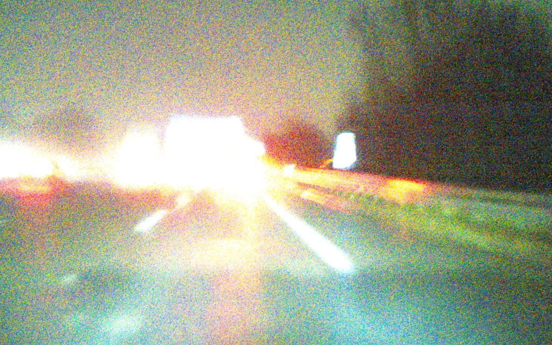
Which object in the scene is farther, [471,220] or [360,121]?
[360,121]

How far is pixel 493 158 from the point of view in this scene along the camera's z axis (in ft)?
80.1

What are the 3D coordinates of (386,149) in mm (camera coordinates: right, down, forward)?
(6418, -1289, 39071)

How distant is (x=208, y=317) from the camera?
266 inches

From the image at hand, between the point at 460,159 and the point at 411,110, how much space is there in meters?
4.22

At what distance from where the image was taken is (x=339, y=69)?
38988mm

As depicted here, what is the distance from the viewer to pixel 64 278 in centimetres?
875

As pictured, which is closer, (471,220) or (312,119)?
(471,220)

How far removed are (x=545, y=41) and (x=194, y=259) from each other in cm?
1470

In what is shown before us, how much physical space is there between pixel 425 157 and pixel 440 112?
2.06m

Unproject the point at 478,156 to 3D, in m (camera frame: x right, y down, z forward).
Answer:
(7.34, -0.57, 24.65)

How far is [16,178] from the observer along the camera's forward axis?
130ft

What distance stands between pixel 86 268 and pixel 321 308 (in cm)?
398

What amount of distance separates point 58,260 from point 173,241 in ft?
8.91

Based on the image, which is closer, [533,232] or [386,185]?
[533,232]

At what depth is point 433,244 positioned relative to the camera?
43.1ft

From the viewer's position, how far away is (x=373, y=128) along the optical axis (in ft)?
129

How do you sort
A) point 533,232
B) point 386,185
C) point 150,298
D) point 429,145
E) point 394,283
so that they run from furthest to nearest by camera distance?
point 386,185 > point 429,145 > point 533,232 > point 394,283 > point 150,298

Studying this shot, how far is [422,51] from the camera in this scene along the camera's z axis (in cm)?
2596

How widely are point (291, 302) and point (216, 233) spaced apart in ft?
24.4

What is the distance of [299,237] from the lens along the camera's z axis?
1436 centimetres

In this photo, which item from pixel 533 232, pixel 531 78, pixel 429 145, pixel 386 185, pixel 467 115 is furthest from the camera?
pixel 386 185

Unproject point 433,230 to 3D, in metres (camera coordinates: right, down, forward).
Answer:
(3.79, 1.33, 16.32)
